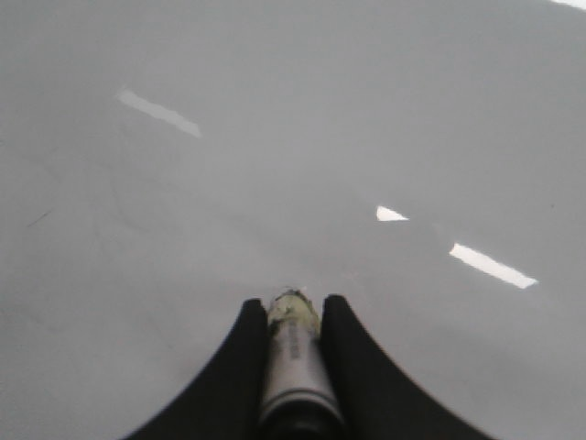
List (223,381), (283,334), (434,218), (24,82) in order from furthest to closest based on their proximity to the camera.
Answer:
(24,82), (434,218), (283,334), (223,381)

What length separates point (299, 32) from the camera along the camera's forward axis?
0.207 metres

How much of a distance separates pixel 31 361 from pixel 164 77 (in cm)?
16.2

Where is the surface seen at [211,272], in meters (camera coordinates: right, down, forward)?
(-0.041, 0.030, 0.214)

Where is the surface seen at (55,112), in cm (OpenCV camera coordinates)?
(-12.8, -5.2, 23.9)

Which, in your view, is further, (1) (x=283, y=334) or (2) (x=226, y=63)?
(2) (x=226, y=63)

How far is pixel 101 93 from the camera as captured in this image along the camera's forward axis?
0.764ft

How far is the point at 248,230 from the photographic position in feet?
0.690

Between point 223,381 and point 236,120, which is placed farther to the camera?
point 236,120

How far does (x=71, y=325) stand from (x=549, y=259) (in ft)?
0.735

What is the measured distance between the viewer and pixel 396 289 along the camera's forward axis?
0.193 m

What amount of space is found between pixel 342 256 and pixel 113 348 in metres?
0.124

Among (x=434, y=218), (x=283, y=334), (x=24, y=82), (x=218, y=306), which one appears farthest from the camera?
(x=24, y=82)

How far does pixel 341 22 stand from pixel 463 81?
60 millimetres

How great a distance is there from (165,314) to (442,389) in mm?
130

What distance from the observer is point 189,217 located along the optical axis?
21.8 centimetres

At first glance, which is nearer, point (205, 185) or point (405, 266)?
point (405, 266)

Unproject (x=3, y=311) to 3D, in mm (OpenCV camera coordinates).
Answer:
(-157, 54, 241)

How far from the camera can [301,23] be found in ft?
0.681

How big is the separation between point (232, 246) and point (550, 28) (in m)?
0.162

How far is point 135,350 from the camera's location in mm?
221

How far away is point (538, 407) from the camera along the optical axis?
17.6 cm

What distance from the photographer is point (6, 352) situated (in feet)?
0.785
